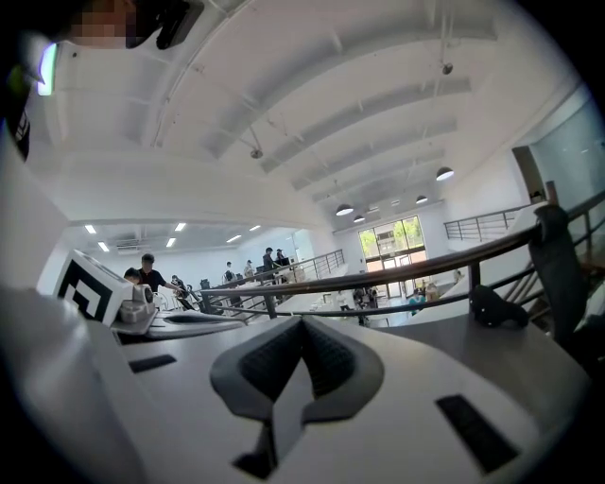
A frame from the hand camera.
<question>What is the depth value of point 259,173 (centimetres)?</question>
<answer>Estimated at 367.0 cm.</answer>
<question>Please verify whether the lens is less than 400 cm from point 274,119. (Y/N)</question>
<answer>Y</answer>
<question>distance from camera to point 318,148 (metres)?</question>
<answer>Roughly 3.503 m from the viewpoint.</answer>
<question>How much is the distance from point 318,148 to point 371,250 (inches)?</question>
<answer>About 202.3 in, straight-line.</answer>
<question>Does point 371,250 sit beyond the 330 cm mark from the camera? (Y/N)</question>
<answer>Y</answer>
